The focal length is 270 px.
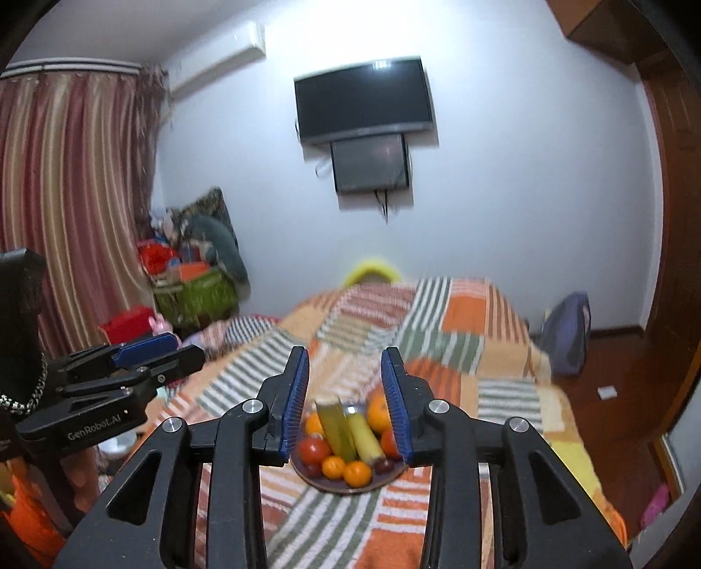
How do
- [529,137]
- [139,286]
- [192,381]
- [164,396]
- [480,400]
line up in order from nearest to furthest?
[480,400] → [192,381] → [164,396] → [529,137] → [139,286]

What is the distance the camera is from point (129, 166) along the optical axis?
137.9 cm

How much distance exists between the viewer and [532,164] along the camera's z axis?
1078mm

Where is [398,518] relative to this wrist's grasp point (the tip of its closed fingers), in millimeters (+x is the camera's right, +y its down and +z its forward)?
(66, 242, 110)

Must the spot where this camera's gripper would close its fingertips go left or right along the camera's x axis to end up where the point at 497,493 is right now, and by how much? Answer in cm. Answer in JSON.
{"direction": "right", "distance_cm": 4.3}

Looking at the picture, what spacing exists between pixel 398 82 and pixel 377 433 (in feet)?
4.88

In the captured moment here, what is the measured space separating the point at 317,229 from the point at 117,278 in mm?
1399

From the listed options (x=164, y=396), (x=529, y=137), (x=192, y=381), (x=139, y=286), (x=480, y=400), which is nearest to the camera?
(x=480, y=400)

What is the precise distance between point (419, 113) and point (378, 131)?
0.790ft

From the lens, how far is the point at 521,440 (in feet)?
0.19

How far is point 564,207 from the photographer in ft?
3.57

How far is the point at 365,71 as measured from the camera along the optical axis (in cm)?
108.9

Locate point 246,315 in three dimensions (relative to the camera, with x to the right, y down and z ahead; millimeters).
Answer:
(-724, 186, 1942)

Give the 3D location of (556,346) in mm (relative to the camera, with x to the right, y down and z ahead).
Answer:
(1147, 303, 1100)

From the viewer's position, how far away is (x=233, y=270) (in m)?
1.69

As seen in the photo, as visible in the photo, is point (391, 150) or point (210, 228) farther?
point (210, 228)

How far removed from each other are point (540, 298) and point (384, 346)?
128.2cm

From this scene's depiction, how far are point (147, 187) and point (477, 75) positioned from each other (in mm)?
2375

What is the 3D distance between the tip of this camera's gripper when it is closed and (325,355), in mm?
522

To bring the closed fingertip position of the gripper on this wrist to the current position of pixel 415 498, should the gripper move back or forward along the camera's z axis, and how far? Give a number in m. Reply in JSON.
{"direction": "forward", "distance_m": 0.135}

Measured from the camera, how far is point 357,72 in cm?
110.1

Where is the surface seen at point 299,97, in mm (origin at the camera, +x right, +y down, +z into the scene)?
(-242, -1085, 1228)

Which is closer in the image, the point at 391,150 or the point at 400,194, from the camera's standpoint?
the point at 391,150

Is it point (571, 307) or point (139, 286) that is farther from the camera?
point (139, 286)

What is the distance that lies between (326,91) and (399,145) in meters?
0.52

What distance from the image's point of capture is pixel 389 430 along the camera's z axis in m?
0.34

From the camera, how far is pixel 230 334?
1092 mm
